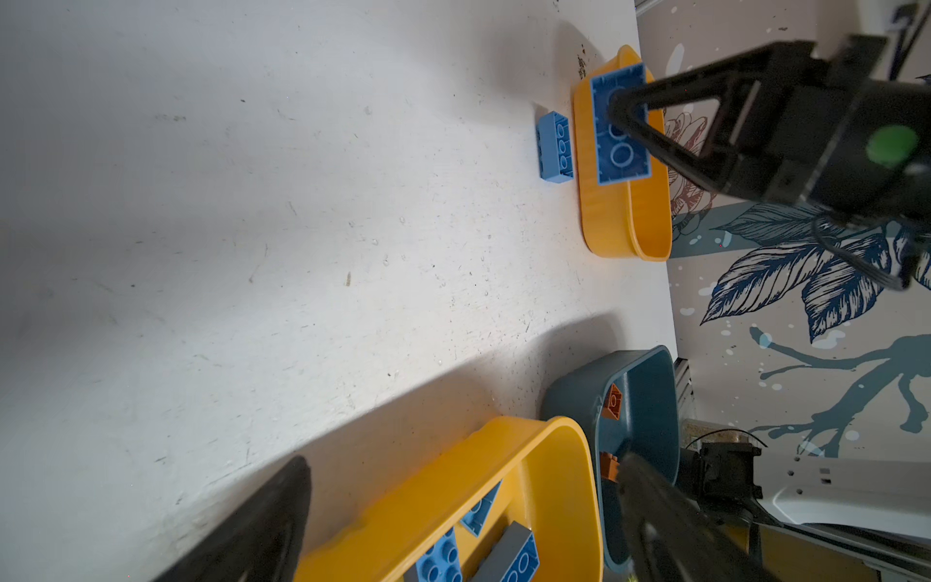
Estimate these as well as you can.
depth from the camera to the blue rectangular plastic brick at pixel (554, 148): 0.34 meters.
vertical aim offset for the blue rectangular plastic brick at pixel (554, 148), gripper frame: Up by 0.05 meters.
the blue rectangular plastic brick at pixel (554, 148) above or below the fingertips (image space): Above.
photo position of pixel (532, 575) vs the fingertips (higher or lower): Lower.
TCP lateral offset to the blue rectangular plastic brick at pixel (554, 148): Right by 0.10 meters.
